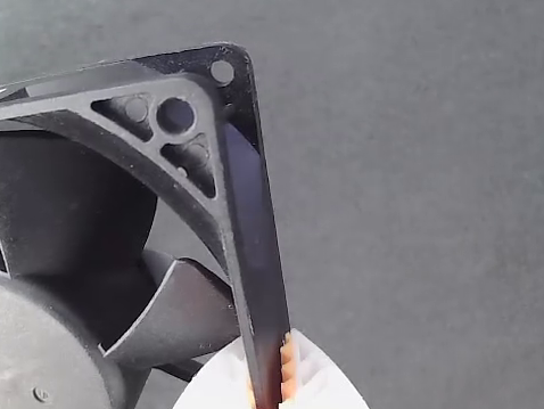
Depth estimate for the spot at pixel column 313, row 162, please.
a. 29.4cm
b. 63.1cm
a
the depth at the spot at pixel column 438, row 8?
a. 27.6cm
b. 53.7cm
a
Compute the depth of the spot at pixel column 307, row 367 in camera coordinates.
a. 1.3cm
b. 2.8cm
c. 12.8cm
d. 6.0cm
c
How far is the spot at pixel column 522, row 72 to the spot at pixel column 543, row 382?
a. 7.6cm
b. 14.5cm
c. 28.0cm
b
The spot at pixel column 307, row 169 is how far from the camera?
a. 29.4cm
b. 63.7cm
a
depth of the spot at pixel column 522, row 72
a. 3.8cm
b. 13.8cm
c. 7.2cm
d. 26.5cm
d
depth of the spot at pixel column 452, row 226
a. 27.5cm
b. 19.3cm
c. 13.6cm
a
